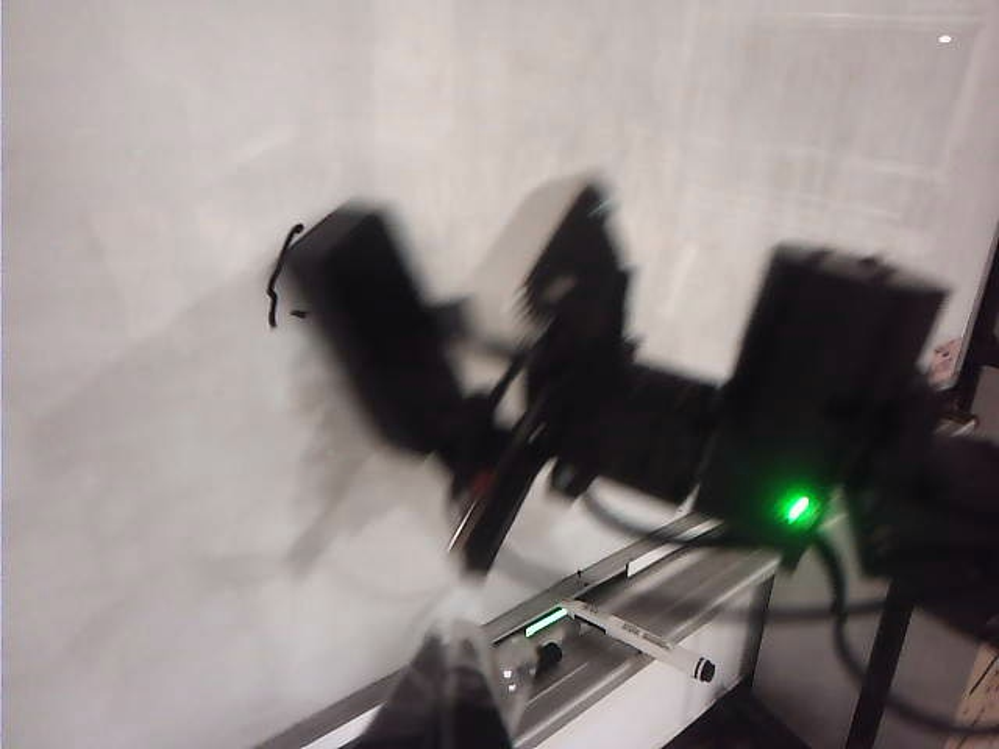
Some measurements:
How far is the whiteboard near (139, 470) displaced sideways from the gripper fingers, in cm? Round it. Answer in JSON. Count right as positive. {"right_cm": -16}
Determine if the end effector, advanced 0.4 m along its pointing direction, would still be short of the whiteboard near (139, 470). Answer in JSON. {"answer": false}
